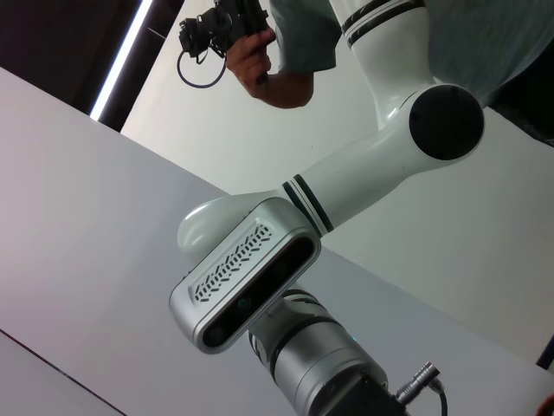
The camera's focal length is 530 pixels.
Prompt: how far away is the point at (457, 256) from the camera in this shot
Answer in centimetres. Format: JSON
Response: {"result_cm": 183}

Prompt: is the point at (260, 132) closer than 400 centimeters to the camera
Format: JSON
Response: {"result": true}

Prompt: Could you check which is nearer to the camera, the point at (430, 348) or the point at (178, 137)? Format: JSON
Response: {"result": "point at (430, 348)"}

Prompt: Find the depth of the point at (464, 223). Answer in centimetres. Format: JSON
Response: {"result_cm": 184}

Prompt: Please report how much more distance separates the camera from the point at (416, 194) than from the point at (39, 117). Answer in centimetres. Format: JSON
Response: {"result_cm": 83}

